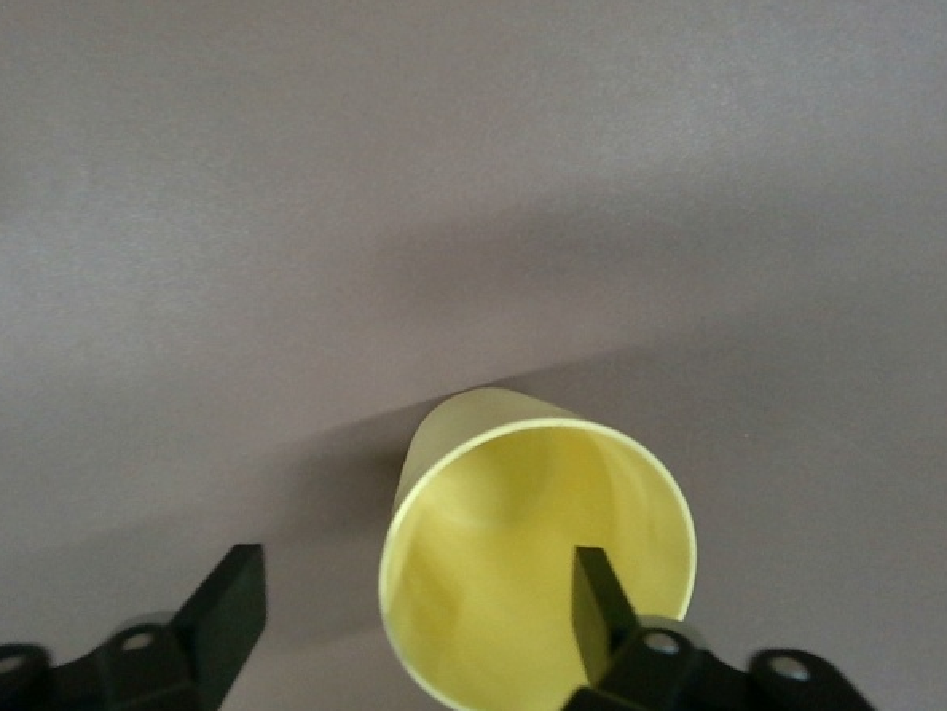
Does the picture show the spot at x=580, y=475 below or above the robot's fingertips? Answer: above
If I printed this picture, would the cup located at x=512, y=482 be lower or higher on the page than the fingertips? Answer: higher
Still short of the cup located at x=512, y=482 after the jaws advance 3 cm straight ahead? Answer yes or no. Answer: yes
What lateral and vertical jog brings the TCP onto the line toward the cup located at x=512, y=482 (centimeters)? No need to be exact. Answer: 3 cm right; 1 cm up
